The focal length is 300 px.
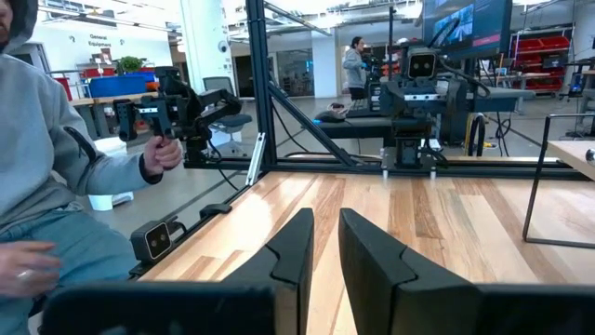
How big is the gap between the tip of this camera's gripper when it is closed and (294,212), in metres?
0.469

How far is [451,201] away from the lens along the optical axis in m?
0.574

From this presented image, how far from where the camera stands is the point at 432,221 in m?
0.504

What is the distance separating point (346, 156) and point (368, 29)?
13.415ft

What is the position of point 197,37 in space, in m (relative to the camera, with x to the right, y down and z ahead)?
(-1.118, -1.481, 3.361)

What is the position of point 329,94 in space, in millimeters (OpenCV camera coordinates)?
(464, -1098, 4384)

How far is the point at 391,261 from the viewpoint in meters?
0.067

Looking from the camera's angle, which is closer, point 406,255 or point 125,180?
point 406,255

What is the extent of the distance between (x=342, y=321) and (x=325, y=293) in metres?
0.047

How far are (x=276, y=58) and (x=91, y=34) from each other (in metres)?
2.517

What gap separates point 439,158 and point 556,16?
4722mm

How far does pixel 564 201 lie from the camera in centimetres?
54.1

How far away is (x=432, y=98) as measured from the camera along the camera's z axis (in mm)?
535

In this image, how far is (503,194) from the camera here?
0.585m

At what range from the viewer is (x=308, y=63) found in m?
4.289

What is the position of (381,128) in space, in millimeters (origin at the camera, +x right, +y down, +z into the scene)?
(308, -151, 1105)

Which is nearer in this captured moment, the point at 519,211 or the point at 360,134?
the point at 519,211

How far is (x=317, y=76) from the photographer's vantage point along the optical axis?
4334 millimetres

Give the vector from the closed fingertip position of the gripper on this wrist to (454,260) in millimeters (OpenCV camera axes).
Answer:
(199, 101, 292)

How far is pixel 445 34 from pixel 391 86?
0.797 meters

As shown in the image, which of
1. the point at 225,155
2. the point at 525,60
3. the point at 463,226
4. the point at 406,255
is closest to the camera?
the point at 406,255

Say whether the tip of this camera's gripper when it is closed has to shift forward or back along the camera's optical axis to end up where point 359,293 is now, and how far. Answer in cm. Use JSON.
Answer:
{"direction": "back", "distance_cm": 2.8}

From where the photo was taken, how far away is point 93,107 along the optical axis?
109.90 inches

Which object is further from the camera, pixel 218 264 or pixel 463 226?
pixel 463 226

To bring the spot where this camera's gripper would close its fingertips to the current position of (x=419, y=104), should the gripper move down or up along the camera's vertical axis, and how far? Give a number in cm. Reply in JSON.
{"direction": "up", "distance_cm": 13.7}

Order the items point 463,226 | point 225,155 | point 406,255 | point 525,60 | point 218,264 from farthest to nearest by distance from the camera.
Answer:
1. point 525,60
2. point 225,155
3. point 463,226
4. point 218,264
5. point 406,255

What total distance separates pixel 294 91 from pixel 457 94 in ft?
13.315
